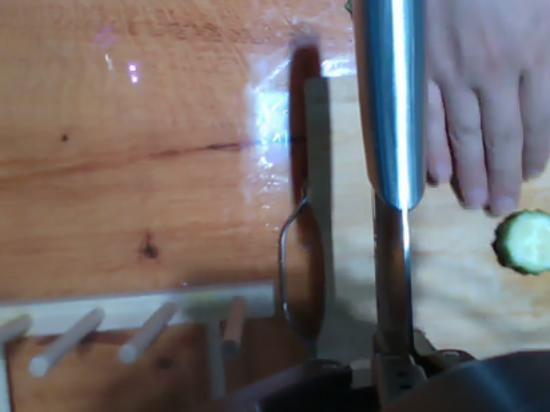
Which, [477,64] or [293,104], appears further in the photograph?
[293,104]

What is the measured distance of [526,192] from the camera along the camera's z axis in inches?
14.46

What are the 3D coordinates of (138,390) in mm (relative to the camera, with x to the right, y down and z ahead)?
(-87, 117, 388)

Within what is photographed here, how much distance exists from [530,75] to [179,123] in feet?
0.678

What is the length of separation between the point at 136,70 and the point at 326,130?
0.125m

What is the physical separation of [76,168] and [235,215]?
0.103 m

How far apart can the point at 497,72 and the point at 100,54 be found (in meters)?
0.236

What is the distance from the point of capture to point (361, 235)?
1.208ft

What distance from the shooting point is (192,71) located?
1.254 ft

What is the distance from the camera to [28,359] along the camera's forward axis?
387 mm

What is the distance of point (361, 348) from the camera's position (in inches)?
14.58

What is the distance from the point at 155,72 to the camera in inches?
15.05

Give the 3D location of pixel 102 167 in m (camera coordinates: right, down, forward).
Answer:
(-0.108, -0.024, 0.384)

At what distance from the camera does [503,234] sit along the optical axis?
1.180 feet

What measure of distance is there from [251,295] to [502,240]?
0.155 metres

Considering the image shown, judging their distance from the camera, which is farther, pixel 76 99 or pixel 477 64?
pixel 76 99

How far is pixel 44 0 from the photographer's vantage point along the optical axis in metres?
0.381

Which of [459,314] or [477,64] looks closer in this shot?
[477,64]

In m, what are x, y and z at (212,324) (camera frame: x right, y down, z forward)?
(-0.040, 0.076, 0.386)

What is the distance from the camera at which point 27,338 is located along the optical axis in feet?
1.270

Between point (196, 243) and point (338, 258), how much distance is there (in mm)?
90
